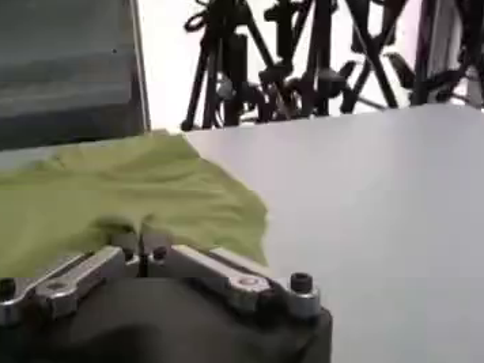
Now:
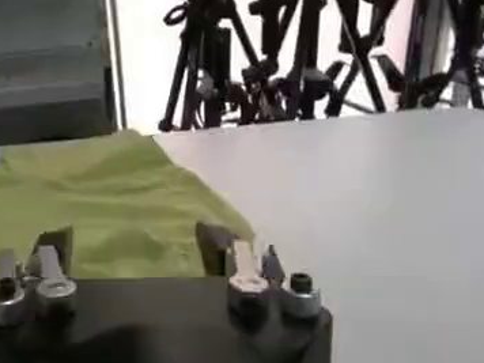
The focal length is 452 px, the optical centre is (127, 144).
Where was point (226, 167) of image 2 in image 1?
[245, 159]
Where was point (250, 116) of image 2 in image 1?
[268, 115]
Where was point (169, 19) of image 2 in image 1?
[189, 26]
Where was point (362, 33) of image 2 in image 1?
[373, 33]
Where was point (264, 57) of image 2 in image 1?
[279, 60]
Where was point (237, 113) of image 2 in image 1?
[254, 112]
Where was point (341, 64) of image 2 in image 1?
[354, 64]
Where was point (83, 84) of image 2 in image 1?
[111, 90]
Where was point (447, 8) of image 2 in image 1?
[456, 8]
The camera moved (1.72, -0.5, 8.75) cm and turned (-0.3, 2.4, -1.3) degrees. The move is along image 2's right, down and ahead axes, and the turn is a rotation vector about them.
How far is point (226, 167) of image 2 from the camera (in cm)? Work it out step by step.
Match in image 1: (245, 159)
Lens distortion: small
With the camera's turn undone = (245, 159) rotated by (0.3, -2.4, 1.3) degrees = (225, 159)
Parallax in y = 159 - 167 = -8 px, too small to triangulate
Depth by eye ≈ 41.1 cm
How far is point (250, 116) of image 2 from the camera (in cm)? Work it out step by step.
Match in image 1: (268, 115)
Lens distortion: small
With the camera's turn undone = (268, 115) rotated by (0.3, -2.4, 1.3) degrees = (248, 116)
Parallax in x = 248 - 250 = -2 px, too small to triangulate
Depth by eye ≈ 111.9 cm
